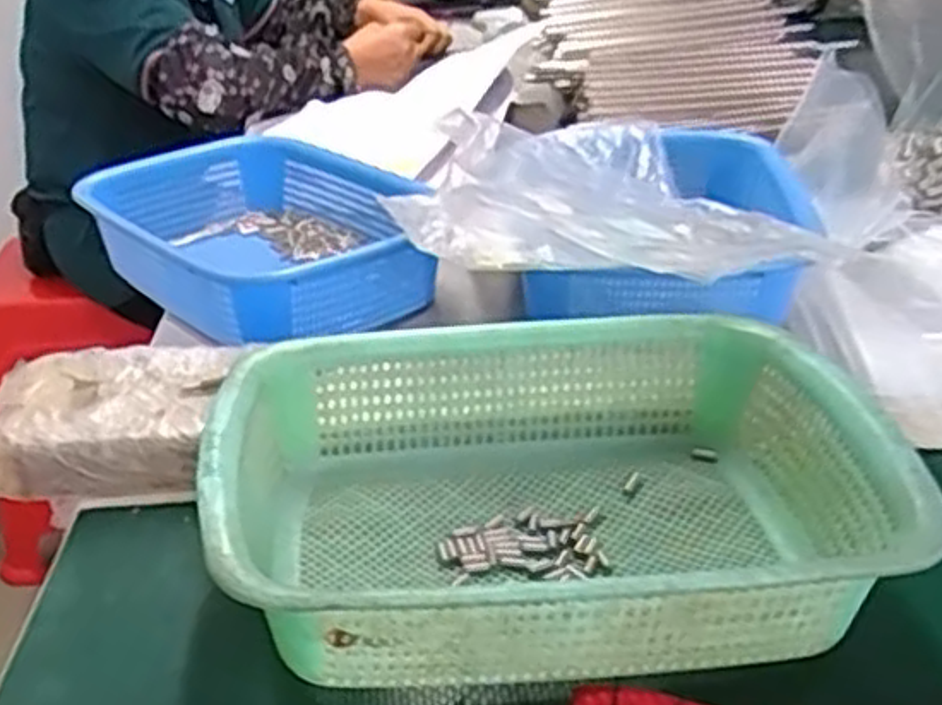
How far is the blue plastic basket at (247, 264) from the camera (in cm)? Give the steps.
Edges: (95, 228), (426, 189)
Physical span ≈ 25.5 cm
Apparent span = √((426 - 95)² + (228 - 189)²) = 333 px
Focal length ≈ 1020 px
Depth = focal length · physical span / apparent span = 1020 · 25.5 / 333 = 78.1 cm
